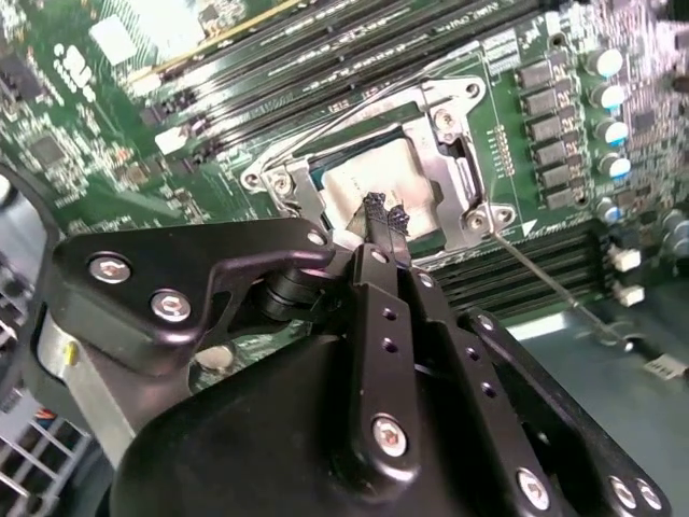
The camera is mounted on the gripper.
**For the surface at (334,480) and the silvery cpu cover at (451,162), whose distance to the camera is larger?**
the silvery cpu cover at (451,162)

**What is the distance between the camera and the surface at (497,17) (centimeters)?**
14.5 centimeters

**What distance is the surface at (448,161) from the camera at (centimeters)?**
16.2 centimeters

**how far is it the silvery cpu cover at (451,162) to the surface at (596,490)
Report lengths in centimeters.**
11.6 centimeters

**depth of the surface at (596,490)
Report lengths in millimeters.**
76 millimeters

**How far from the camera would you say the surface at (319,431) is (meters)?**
0.067 meters

